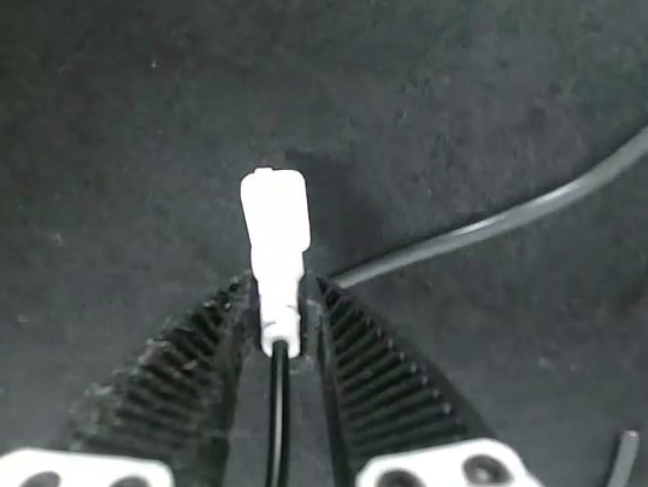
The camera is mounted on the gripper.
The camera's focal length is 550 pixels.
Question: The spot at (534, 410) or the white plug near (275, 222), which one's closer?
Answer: white plug near (275, 222)

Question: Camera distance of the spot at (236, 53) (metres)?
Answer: 0.125

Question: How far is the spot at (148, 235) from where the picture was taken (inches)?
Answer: 6.1

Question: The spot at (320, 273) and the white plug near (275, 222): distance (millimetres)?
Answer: 38

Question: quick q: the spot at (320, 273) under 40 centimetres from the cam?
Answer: Yes

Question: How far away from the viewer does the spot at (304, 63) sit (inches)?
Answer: 4.9

